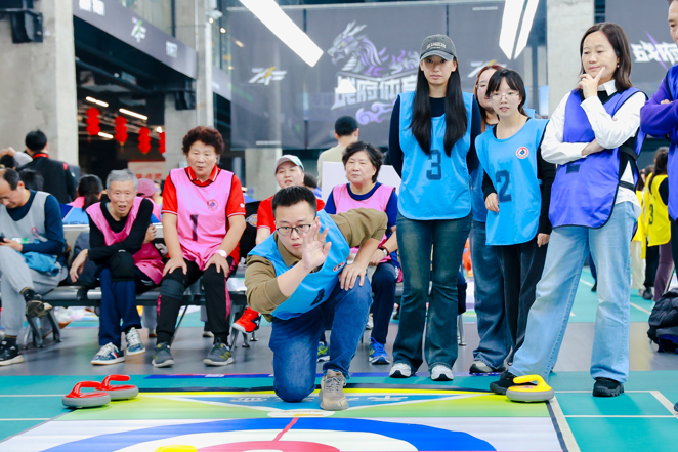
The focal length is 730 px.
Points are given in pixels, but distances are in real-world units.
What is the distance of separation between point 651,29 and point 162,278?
9.82 metres

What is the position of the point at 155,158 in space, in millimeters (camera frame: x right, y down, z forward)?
(-7422, -2724, 29813)

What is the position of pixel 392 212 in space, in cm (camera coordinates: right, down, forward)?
(35, -9, 467)

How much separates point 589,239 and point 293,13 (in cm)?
1029

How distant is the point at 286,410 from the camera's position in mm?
3239

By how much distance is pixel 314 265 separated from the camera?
116 inches

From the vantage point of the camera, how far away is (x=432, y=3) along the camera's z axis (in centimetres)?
1248

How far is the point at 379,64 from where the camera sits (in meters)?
12.7

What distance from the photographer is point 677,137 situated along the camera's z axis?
9.56 ft

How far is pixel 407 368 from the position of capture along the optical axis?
3.92m

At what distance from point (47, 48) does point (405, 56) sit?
18.7 feet

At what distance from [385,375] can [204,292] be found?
139 cm

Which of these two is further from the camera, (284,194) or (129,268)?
(129,268)

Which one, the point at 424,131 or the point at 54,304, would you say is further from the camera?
the point at 54,304

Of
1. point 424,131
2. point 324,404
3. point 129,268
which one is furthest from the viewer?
point 129,268

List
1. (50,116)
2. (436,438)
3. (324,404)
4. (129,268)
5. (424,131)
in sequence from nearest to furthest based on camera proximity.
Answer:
(436,438) → (324,404) → (424,131) → (129,268) → (50,116)

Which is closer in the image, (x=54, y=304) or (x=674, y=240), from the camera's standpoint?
(x=674, y=240)

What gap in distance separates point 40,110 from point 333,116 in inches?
184

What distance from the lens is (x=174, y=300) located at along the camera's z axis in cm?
474

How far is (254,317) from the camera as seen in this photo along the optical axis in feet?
16.3

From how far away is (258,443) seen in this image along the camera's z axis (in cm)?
270

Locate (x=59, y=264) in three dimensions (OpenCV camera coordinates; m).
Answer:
(-2.02, 0.28, 5.35)

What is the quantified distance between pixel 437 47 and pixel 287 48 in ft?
30.9
